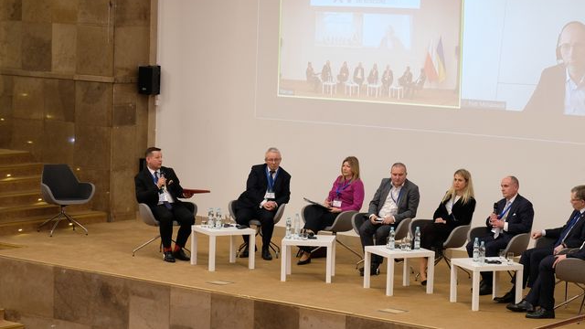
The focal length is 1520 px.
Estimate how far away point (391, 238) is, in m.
16.38
